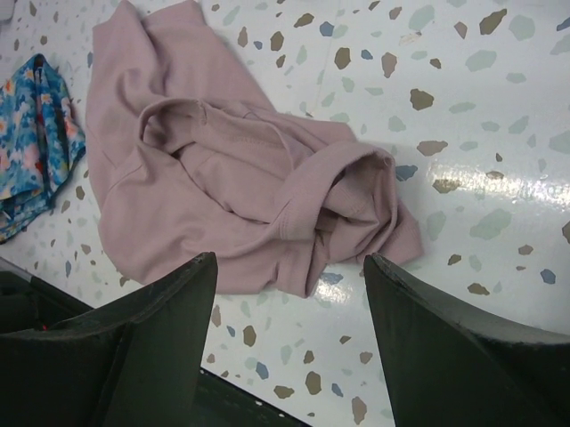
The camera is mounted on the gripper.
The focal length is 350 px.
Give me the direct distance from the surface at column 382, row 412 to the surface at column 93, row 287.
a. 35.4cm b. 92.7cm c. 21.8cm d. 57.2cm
a.
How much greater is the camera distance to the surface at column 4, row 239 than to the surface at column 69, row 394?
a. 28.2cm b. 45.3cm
b.
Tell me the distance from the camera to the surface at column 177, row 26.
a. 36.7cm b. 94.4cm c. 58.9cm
a.
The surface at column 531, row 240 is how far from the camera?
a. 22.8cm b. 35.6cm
a.
